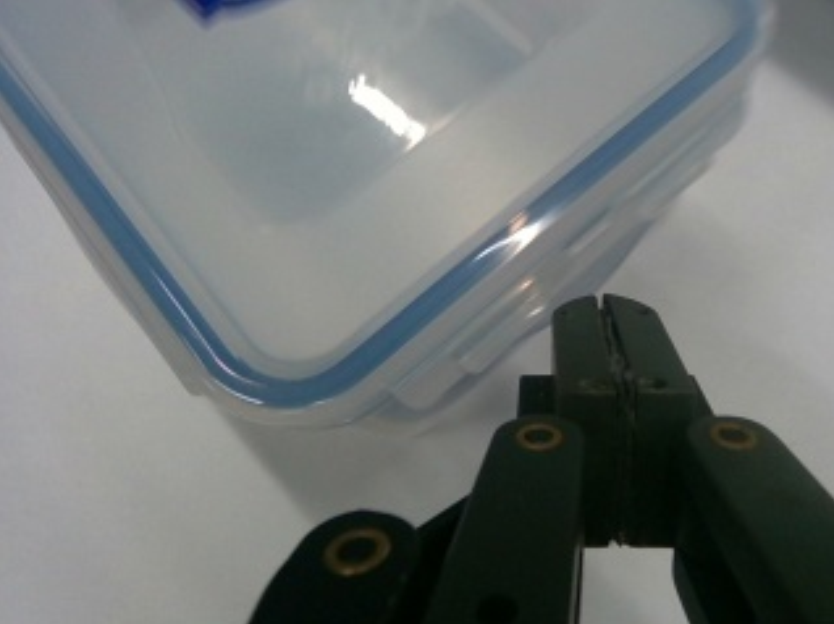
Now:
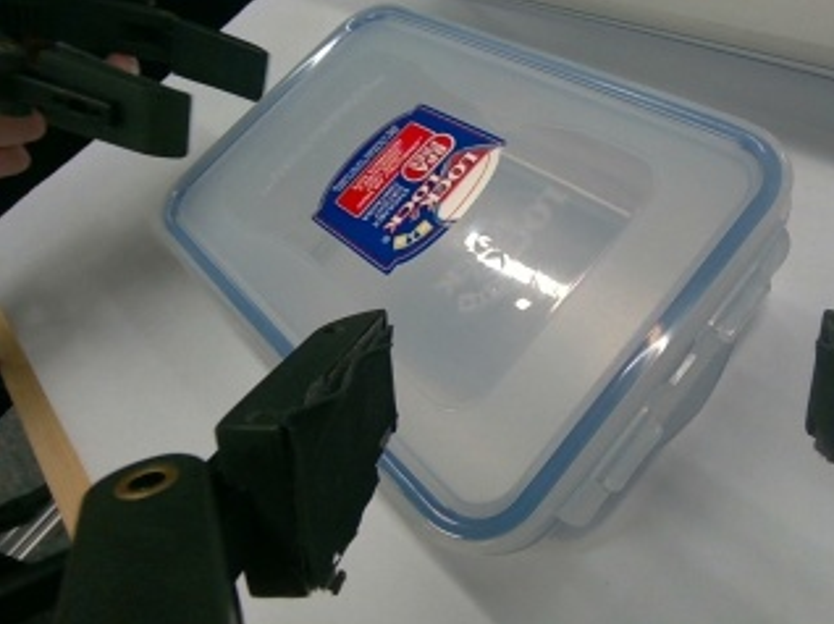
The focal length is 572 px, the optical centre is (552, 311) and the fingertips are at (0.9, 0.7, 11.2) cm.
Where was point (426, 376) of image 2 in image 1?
[240, 175]
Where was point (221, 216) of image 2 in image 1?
out of view
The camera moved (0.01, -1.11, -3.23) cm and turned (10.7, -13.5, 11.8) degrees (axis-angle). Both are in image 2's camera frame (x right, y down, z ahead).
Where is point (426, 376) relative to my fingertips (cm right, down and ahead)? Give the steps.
Match in image 1: (240, 175)
Lens distortion: small
Corrected for the turn = (240, 175) rotated by (-10.7, 13.5, -11.8) degrees = (392, 337)
Disparity in y = 337 - 376 = -39 px
Pixels from centre = 337 - 311 = 26 px
Depth = (focal length · move down - pixels from centre · move ahead) / disparity = (572 · (-1.11) - 26 · (-3.23)) / (-39) = (-634.92 - (-83.98)) / (-39) = -550.94 / (-39) = 14.1 cm
Right of the camera = (x - centre x) · depth / focal length = (426 - 552) · 14.1 / 572 = -3.1 cm
Down from the camera = (y - centre y) · depth / focal length = (376 - 311) · 14.1 / 572 = 1.6 cm
From the fingertips = (right, down, depth) - fingertips = (-3.1, 1.6, 14.1) - (0.9, 0.7, 11.2) = (-4.0, 0.9, 2.9) cm
Between the fingers? no
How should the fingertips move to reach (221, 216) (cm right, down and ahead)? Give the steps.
Match in image 1: out of view, so can't triangulate
Estimated depth ≈ 19.8 cm
Right of the camera = (x - centre x) · depth / focal length = (221 - 552) · 19.8 / 572 = -11.5 cm
Down from the camera = (y - centre y) · depth / focal length = (216 - 311) · 19.8 / 572 = -3.3 cm
From the fingertips = (right, down, depth) - fingertips = (-11.5, -3.3, 19.8) - (0.9, 0.7, 11.2) = (-12.4, -4.0, 8.6) cm
Between the fingers? no
